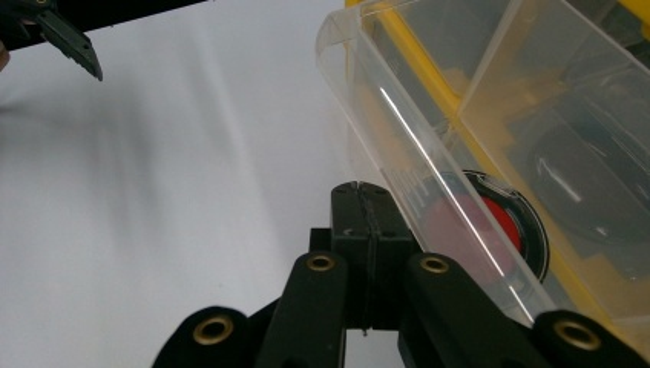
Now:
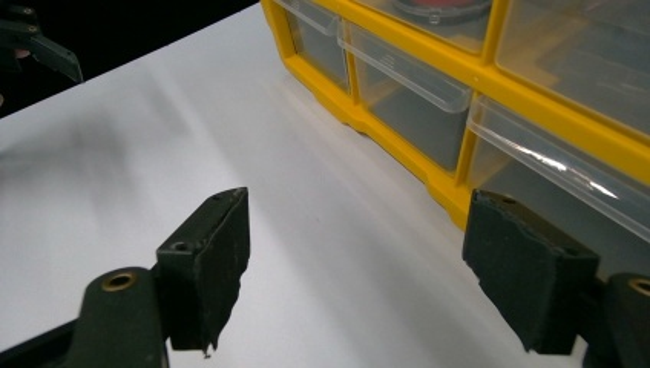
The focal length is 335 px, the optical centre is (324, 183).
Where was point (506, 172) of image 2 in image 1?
out of view
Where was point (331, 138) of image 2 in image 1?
hidden
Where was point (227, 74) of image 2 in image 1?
[281, 74]
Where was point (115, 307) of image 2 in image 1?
on the gripper
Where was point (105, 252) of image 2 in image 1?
[116, 284]
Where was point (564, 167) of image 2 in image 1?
out of view
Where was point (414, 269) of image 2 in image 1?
out of view
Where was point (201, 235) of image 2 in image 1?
on the gripper
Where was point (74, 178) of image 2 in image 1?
[89, 167]
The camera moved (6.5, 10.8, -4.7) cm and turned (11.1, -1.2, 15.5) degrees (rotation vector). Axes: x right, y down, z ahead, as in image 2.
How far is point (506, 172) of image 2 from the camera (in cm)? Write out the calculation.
In image 1: out of view, so can't triangulate
Depth by eye ~ 19.4 cm
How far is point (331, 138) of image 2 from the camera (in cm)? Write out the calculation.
In image 1: hidden, so can't triangulate
Depth by eye ~ 32.1 cm
